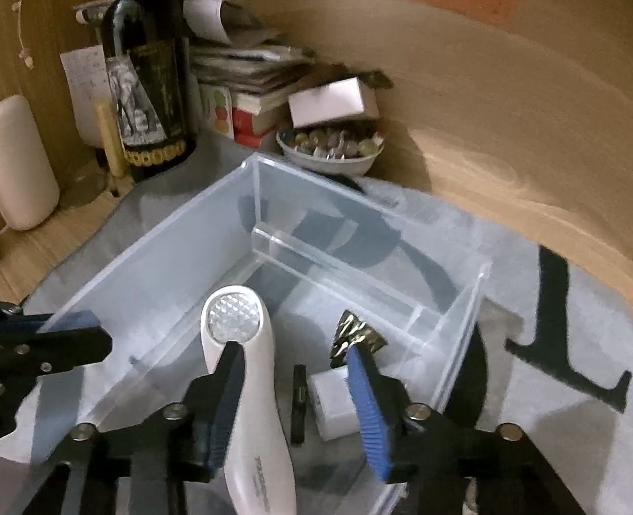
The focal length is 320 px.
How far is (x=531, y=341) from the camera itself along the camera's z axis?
0.682 feet

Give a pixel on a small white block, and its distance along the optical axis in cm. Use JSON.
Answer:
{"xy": [332, 405], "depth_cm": 13.4}

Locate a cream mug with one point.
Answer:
(12, 163)

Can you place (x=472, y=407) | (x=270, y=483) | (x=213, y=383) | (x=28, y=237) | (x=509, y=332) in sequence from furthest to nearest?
1. (x=28, y=237)
2. (x=509, y=332)
3. (x=472, y=407)
4. (x=270, y=483)
5. (x=213, y=383)

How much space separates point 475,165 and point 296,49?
227 mm

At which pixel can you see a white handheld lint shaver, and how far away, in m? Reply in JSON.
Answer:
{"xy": [250, 422], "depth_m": 0.132}

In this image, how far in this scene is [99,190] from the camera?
1.034ft

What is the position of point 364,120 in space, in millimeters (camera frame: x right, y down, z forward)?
(51, -143, 310)

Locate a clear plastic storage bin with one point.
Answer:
(179, 242)

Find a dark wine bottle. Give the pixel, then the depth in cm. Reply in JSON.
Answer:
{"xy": [148, 84], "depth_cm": 20.6}

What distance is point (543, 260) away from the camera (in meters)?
0.264

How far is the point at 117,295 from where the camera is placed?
0.142m

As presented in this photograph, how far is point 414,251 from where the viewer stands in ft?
0.589

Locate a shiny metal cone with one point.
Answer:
[356,338]

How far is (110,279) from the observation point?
13.3cm

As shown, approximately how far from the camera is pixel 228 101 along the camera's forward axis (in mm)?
271

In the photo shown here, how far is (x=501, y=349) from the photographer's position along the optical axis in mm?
203

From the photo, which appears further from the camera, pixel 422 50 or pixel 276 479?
pixel 422 50

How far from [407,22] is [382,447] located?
1.124 feet

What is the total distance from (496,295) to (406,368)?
0.112 m

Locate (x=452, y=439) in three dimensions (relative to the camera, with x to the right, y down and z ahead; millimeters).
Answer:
(35, 45, 65)

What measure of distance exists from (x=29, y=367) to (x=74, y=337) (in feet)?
0.095

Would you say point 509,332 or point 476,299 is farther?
point 509,332
